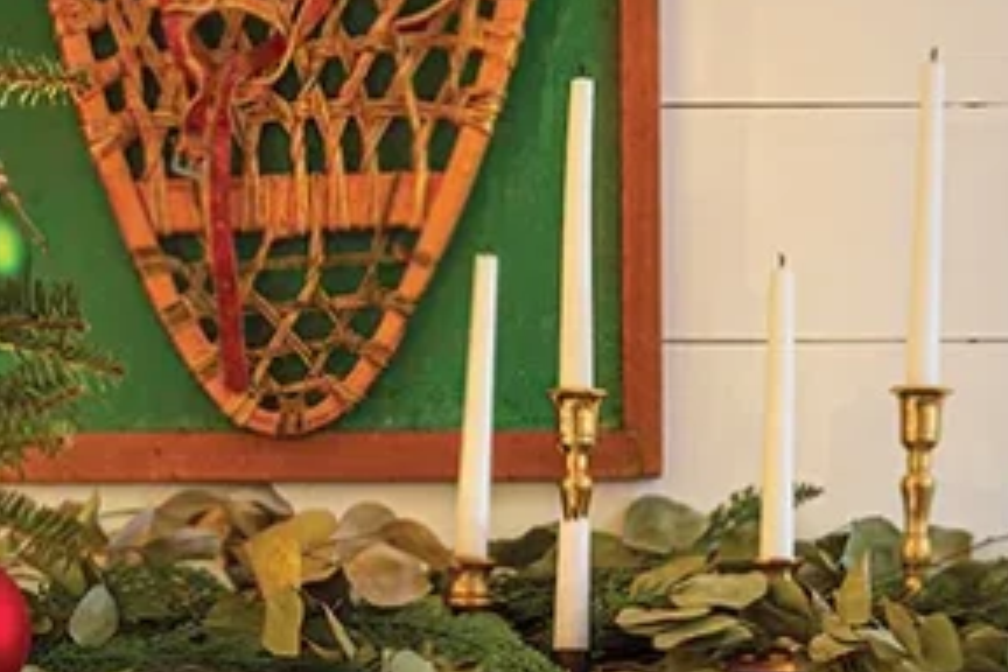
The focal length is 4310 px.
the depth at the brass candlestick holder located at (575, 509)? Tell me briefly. 2.78 metres.
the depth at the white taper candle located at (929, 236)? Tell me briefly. 2.78 metres.
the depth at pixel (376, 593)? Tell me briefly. 2.80 metres.
